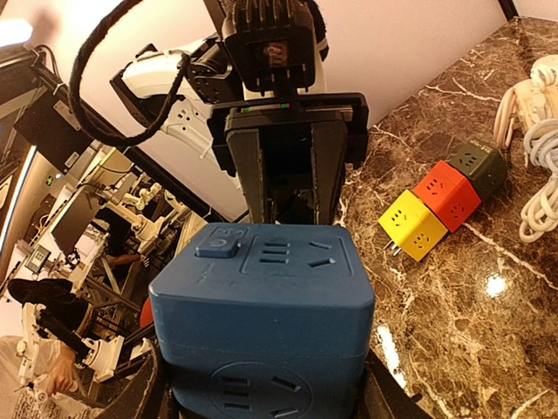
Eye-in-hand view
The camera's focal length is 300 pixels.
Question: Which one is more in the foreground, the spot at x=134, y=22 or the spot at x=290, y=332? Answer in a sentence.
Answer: I'd say the spot at x=290, y=332.

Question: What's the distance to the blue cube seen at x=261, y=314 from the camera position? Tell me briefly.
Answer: Looks like 0.068 m.

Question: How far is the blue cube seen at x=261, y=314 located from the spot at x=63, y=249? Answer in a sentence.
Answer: My estimate is 0.897 m.

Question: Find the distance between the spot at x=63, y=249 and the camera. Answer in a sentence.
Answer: I'd estimate 0.725 m.

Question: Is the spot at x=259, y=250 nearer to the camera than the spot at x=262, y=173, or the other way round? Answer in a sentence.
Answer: That's the spot at x=259, y=250.

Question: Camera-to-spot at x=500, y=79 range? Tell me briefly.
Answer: Maybe 0.412 m.

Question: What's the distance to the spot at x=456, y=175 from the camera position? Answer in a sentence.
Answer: It's about 0.313 m away.

